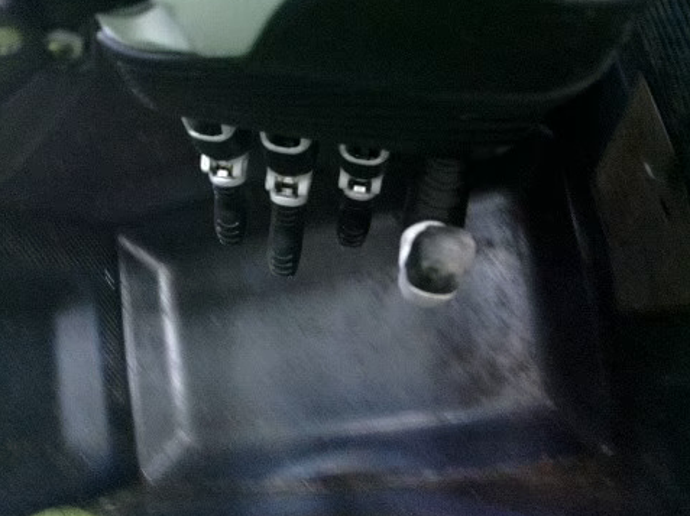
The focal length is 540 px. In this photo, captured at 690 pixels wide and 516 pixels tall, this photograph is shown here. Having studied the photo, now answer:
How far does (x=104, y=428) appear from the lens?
0.33 m

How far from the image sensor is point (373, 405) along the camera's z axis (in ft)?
1.03

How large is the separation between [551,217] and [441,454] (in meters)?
0.14

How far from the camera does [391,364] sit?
1.032 feet

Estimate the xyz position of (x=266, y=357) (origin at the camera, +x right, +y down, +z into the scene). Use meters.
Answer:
(-0.050, 0.064, 0.342)

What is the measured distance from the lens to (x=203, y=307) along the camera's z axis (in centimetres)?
36.2

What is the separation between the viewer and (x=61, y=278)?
12.54 inches

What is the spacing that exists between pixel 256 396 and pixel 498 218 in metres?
0.19

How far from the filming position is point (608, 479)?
0.672 ft

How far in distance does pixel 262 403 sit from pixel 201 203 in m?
0.14

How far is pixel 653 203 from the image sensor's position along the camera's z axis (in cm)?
13.4

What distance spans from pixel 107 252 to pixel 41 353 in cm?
8.9

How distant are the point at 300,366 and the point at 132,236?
153 mm

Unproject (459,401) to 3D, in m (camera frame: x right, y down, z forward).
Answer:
(0.066, 0.082, 0.299)

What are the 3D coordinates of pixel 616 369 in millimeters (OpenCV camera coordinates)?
(120, 48, 218)

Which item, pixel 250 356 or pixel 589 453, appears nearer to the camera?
pixel 589 453

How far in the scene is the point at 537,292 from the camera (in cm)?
28.5

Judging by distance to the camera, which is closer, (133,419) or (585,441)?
(585,441)

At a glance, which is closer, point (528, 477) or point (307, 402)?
point (528, 477)

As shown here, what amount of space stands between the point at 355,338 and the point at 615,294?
0.16 metres

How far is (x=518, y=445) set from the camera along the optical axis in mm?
271
